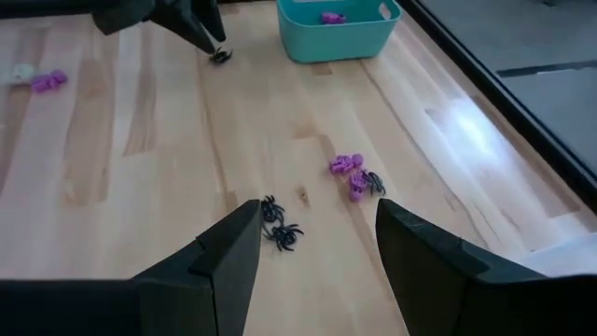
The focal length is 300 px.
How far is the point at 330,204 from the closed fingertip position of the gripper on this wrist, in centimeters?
17.4

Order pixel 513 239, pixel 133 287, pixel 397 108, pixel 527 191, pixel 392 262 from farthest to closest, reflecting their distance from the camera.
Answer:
pixel 397 108
pixel 527 191
pixel 513 239
pixel 392 262
pixel 133 287

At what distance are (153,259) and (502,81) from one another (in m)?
0.440

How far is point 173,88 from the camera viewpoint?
1.170ft

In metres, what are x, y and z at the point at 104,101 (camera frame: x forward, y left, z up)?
(0.336, 0.215, 0.072)

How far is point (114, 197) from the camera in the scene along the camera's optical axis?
268mm

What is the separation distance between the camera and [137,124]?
32.0 centimetres

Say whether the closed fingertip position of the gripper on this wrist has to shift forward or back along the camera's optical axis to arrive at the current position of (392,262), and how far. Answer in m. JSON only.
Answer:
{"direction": "back", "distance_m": 0.017}

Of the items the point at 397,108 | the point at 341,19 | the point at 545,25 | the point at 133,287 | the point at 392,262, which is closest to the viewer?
the point at 133,287

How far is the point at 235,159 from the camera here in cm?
30.3

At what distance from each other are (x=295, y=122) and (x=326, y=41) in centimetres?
11.7

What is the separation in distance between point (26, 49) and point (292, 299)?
443mm

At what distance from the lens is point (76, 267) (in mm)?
231

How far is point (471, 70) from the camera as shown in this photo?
0.406 metres

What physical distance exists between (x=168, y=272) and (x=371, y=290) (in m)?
0.212

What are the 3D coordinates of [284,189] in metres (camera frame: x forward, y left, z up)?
(0.287, 0.010, -0.022)

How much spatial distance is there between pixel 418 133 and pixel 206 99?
0.245 meters

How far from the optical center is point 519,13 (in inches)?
91.99

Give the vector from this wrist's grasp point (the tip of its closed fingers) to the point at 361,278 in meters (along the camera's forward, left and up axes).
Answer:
(0.134, -0.042, -0.072)

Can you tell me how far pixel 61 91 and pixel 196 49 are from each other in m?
0.164

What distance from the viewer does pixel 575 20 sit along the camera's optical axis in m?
2.343

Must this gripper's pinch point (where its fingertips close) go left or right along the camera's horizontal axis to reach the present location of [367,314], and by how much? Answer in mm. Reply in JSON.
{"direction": "right", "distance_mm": 44}

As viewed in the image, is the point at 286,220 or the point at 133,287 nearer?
the point at 133,287

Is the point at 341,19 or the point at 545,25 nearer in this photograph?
the point at 341,19

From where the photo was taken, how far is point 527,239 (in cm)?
27.5

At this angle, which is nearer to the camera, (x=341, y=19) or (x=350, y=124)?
(x=350, y=124)

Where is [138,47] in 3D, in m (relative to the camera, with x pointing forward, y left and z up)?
(0.397, 0.208, 0.157)
